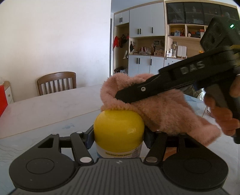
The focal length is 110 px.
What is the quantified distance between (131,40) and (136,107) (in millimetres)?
2887

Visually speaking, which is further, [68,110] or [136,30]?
[136,30]

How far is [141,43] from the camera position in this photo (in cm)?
258.4

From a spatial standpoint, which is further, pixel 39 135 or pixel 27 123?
pixel 27 123

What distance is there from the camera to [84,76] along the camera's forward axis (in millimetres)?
1303

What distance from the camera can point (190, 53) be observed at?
1781 mm

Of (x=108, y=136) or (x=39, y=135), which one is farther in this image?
(x=39, y=135)

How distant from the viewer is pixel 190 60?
0.239ft

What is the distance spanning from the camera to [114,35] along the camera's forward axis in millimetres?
2909

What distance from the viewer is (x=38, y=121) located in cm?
27.9

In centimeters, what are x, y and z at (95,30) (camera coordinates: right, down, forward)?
(-29.3, -86.0, 116.6)

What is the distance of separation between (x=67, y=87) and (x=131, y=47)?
2.094m

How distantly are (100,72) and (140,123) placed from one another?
140.5 centimetres

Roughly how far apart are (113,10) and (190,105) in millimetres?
3416

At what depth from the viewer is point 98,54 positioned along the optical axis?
4.344ft

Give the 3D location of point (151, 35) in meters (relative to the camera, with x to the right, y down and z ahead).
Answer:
(0.700, -1.395, 2.061)

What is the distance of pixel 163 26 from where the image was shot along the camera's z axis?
70.85 inches
